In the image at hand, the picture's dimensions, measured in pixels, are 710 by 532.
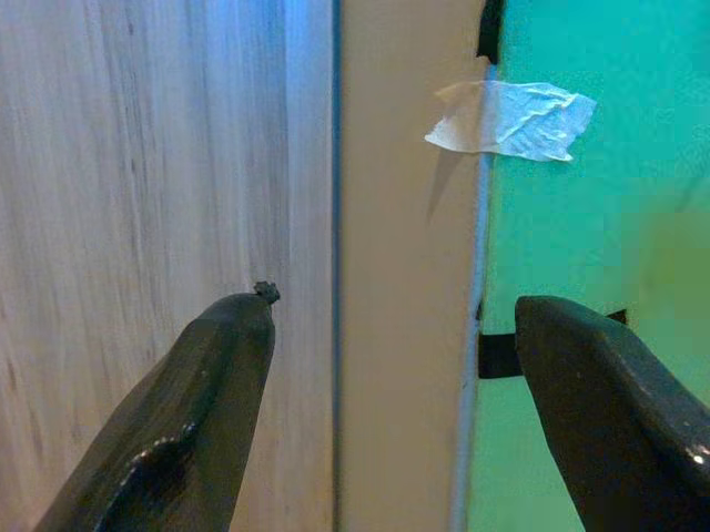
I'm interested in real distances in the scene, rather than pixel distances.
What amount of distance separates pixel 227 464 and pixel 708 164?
0.20m

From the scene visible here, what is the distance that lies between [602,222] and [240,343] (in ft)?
0.48

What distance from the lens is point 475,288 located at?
0.16 m

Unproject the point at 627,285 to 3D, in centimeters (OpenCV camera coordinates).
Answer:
(10.7, 0.7, 17.5)

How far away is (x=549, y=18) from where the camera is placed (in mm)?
140

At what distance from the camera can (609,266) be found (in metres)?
0.17

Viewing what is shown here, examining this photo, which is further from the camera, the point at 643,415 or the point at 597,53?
the point at 597,53

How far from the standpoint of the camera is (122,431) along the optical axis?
6.0 centimetres

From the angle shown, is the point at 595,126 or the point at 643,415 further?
the point at 595,126

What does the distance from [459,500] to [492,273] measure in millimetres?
96

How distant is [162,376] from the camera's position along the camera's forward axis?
67 millimetres

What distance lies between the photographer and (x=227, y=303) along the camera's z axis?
0.285 feet

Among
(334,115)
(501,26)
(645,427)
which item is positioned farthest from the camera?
(334,115)

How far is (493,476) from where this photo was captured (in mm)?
183

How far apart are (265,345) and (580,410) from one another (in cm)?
5.9

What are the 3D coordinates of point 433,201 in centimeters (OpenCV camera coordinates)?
(3.1, -2.7, 18.0)

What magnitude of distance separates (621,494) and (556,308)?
0.106 ft

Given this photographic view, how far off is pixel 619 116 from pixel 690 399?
0.13 m

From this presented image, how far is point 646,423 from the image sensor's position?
6.0cm

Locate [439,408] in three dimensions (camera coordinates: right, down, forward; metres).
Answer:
(0.035, 0.059, 0.188)

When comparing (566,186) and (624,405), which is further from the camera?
(566,186)

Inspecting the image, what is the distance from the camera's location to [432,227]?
18.3 centimetres

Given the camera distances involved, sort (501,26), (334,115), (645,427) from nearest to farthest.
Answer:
(645,427) → (501,26) → (334,115)
